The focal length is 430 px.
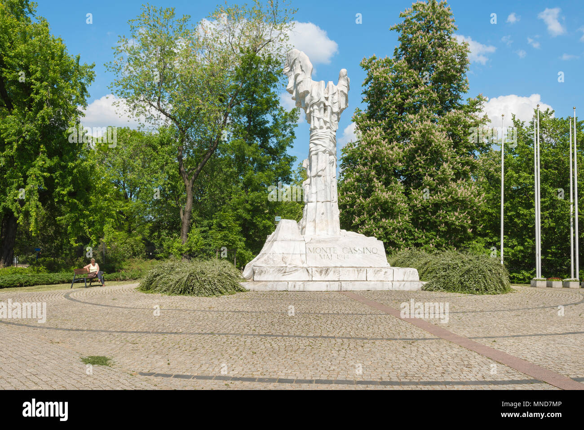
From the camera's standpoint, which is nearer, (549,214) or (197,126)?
(549,214)

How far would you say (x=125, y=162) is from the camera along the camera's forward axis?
39.9 metres

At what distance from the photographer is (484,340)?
24.2 ft

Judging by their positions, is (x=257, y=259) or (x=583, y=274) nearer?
(x=257, y=259)

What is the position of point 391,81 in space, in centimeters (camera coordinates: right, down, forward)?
(643, -858, 2738)

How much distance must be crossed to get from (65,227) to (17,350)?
20.6 m

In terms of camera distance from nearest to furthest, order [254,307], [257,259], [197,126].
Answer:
[254,307] → [257,259] → [197,126]

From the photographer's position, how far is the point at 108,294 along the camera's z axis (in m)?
13.9

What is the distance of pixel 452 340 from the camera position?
24.1ft

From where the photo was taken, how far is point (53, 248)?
30.8 m

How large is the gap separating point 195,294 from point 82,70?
1823 cm

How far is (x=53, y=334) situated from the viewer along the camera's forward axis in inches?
302

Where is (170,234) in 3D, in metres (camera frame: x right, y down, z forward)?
(-10.12, 1.65, 35.47)

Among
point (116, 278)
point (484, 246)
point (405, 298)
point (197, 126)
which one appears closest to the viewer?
point (405, 298)

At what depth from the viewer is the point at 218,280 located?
13.7 m

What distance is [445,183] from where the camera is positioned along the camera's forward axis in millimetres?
25016

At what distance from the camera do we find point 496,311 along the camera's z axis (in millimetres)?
10773

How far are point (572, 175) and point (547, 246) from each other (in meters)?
4.85

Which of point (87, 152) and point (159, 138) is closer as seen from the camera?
point (87, 152)

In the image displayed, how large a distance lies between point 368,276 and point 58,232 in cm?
2126

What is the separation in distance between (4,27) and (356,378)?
2507cm

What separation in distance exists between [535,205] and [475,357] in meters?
17.8

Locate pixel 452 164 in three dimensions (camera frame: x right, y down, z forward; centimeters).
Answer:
(961, -305, 2556)
